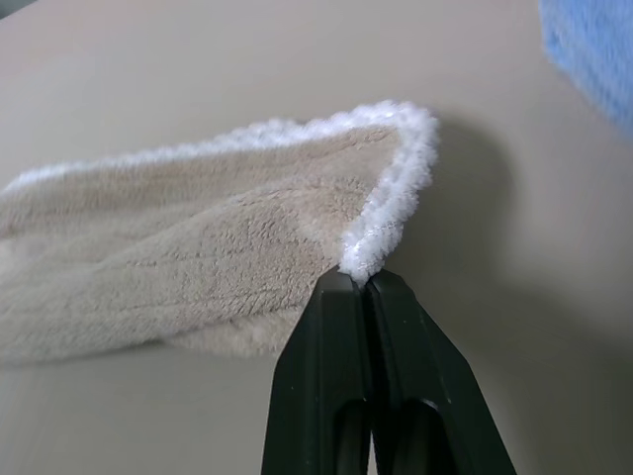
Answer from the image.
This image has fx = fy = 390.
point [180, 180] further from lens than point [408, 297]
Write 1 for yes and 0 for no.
1
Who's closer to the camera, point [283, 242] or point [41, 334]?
point [283, 242]
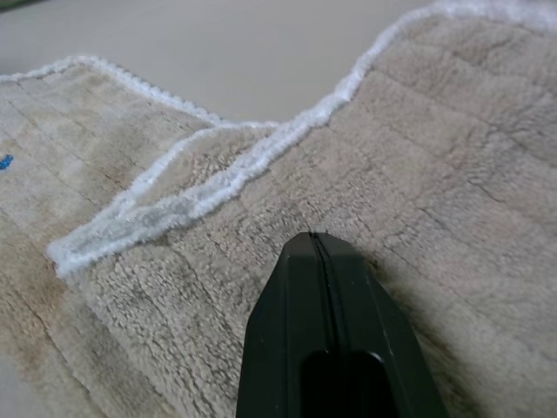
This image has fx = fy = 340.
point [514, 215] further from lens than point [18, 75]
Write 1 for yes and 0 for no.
0
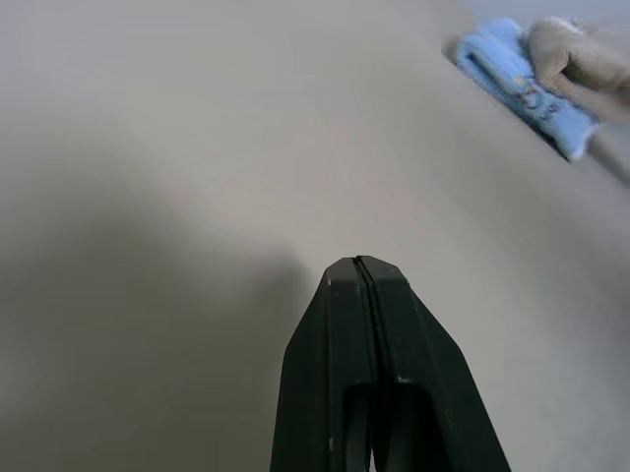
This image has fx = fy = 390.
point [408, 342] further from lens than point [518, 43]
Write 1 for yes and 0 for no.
0
